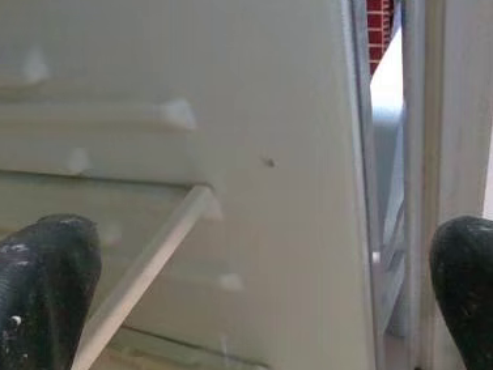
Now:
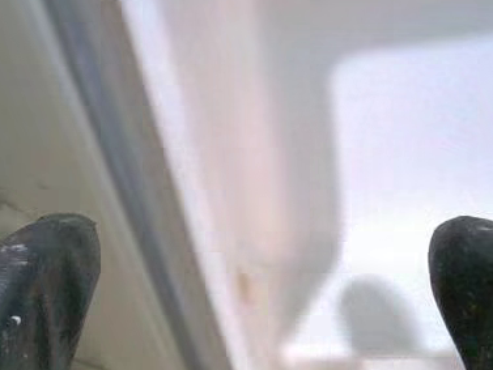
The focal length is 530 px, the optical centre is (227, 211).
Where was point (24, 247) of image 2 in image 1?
on the gripper
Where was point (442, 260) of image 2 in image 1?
on the gripper
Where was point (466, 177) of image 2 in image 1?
out of view
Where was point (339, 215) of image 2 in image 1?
out of view
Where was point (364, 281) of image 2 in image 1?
out of view
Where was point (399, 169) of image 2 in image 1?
out of view
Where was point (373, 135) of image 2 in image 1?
out of view
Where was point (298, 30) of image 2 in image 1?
out of view
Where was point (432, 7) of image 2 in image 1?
out of view
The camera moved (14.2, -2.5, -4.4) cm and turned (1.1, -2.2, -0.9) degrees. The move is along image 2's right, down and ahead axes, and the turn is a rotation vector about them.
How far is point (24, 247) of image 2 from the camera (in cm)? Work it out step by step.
Same point in image 1: it moves with the camera, so can't triangulate
Depth ≈ 7.6 cm
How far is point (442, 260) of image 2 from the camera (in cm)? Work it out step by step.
Same point in image 1: it moves with the camera, so can't triangulate
Depth ≈ 9.5 cm
